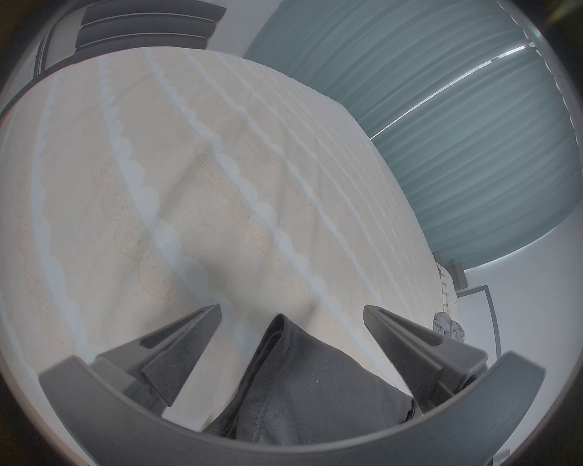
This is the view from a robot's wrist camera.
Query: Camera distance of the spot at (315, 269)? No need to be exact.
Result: From the lens, the spot at (315, 269) is about 15 centimeters away.
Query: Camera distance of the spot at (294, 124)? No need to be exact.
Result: From the lens, the spot at (294, 124) is about 25 centimeters away.
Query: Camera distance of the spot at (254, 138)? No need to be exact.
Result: From the lens, the spot at (254, 138) is about 17 centimeters away.
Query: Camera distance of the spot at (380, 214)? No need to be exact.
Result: From the lens, the spot at (380, 214) is about 35 centimeters away.
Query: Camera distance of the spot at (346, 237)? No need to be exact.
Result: From the lens, the spot at (346, 237) is about 21 centimeters away.
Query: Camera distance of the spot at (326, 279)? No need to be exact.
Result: From the lens, the spot at (326, 279) is about 16 centimeters away.
